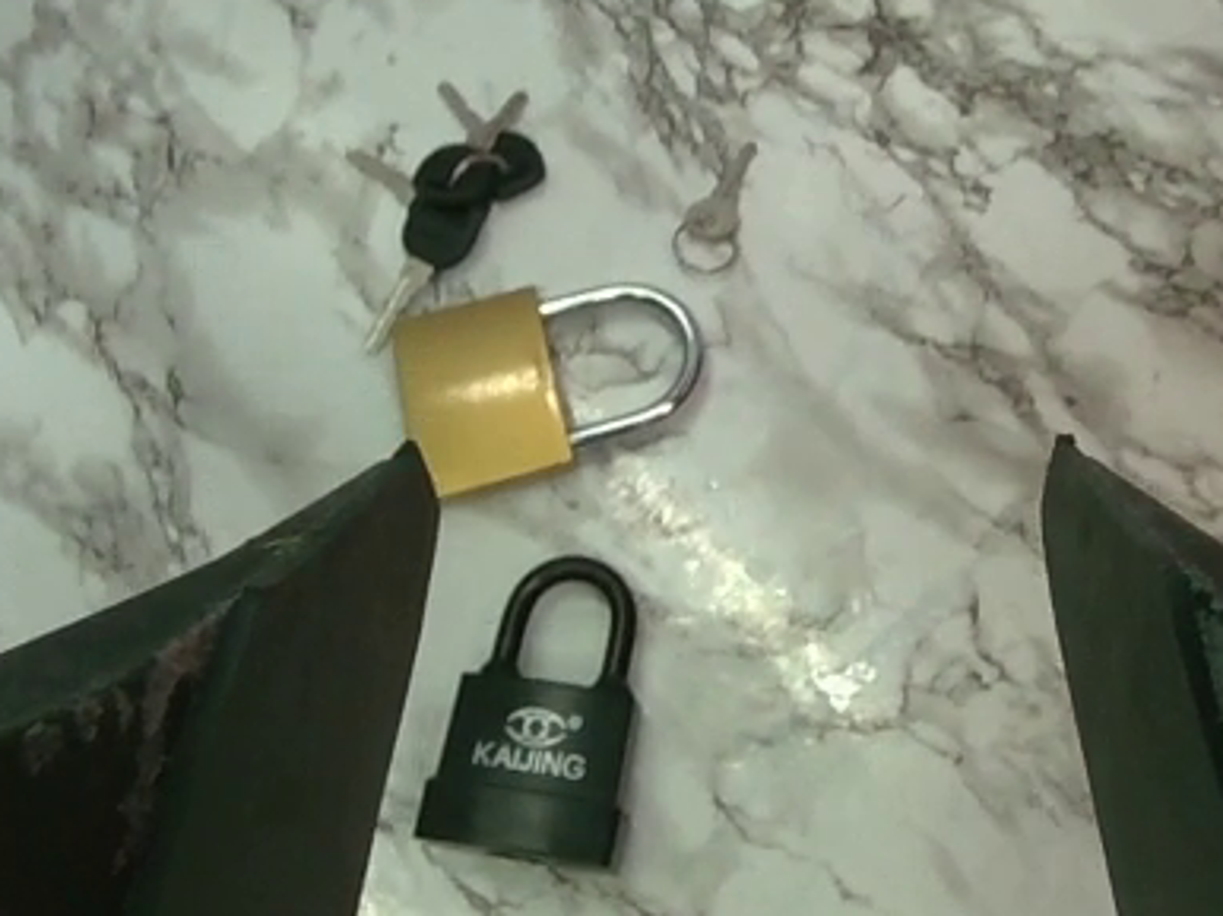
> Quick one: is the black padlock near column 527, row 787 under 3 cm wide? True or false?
false
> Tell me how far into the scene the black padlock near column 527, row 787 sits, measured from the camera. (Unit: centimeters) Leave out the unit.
34
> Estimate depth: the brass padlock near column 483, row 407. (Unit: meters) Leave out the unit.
0.40
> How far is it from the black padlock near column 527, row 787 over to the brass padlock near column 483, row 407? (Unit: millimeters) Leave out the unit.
120
